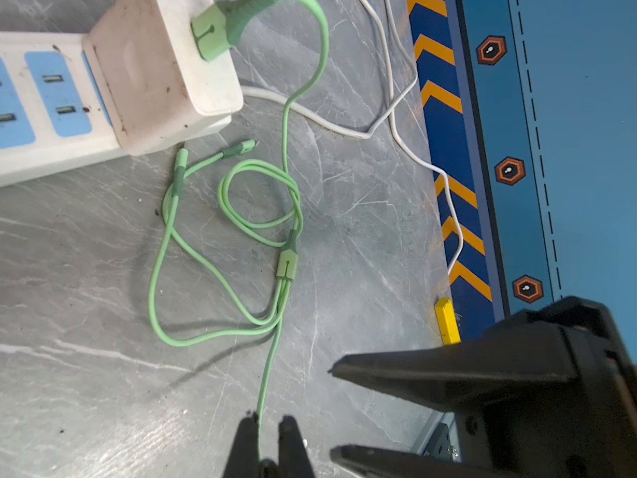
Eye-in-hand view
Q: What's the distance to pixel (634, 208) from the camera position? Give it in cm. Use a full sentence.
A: Seen from the camera, pixel (634, 208) lies at a depth of 60.2 centimetres.
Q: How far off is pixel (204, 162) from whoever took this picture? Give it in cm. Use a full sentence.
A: In camera coordinates, pixel (204, 162) has a depth of 22.8 centimetres.
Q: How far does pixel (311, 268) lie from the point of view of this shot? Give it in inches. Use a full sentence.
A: Pixel (311, 268) appears at a camera distance of 12.9 inches.
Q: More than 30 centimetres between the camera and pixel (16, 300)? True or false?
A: False
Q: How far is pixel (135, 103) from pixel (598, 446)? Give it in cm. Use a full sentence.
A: The distance from pixel (135, 103) to pixel (598, 446) is 20.4 centimetres.
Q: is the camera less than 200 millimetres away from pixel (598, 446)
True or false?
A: True
